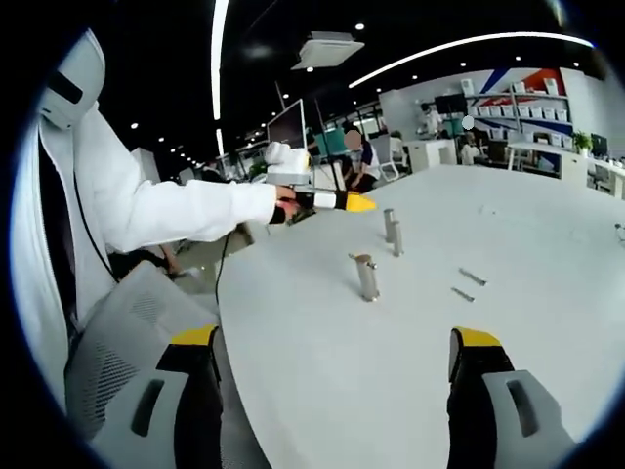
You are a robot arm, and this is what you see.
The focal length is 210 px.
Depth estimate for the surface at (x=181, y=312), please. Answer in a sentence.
The depth is 25.0 centimetres.
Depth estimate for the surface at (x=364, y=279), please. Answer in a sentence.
The depth is 25.9 centimetres.
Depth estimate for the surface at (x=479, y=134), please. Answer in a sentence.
The depth is 310.8 centimetres.
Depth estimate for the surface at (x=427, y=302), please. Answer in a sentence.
The depth is 23.5 centimetres.
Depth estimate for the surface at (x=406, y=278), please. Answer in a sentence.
The depth is 28.9 centimetres.
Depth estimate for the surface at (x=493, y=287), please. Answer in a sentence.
The depth is 20.8 centimetres.
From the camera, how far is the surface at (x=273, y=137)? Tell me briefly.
Maybe 90.0 centimetres.
